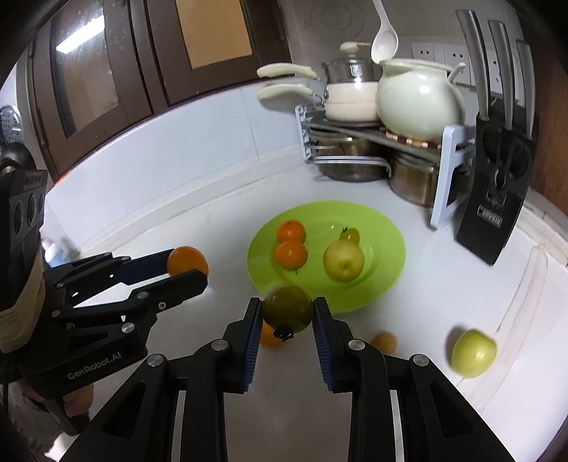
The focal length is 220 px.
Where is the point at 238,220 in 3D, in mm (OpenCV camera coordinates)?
(-96, -47, 427)

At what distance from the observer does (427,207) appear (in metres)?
0.350

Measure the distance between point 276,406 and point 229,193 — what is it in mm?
483

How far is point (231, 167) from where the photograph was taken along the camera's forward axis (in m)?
0.522

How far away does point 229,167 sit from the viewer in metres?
0.521

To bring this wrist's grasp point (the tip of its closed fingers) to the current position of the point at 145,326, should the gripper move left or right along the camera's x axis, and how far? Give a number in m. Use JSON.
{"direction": "left", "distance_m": 0.074}

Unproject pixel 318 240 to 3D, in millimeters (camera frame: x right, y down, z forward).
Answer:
(47, -6, 332)

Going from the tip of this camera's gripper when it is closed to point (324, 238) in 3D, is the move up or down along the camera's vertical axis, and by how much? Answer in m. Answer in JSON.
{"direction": "up", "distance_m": 0.045}

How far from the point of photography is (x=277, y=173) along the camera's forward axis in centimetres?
57.0

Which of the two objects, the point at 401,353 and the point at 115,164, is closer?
the point at 401,353

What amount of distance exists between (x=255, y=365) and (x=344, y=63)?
0.527m

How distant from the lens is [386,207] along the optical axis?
0.373 meters

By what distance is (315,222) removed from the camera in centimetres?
36.5

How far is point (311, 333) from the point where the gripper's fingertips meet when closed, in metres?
0.117

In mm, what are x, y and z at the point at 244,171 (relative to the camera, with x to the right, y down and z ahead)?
(-109, -185, 528)

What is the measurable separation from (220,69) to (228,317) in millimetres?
574

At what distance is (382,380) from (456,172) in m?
0.391

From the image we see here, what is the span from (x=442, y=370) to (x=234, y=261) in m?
0.322

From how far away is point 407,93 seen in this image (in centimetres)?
21.7

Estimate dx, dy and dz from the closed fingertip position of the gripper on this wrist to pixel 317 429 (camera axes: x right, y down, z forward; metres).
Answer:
(0.027, 0.132, 0.015)

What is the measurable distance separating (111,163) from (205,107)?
264mm

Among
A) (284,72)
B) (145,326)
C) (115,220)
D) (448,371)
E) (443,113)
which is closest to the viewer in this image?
(145,326)

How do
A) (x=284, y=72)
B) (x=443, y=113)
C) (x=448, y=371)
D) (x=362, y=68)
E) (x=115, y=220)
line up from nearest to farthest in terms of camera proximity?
1. (x=448, y=371)
2. (x=443, y=113)
3. (x=362, y=68)
4. (x=284, y=72)
5. (x=115, y=220)

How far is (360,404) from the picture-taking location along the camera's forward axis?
4.9 centimetres

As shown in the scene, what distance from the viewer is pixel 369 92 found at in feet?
1.080

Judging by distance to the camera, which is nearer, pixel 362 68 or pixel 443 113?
pixel 443 113

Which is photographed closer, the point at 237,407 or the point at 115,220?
the point at 237,407
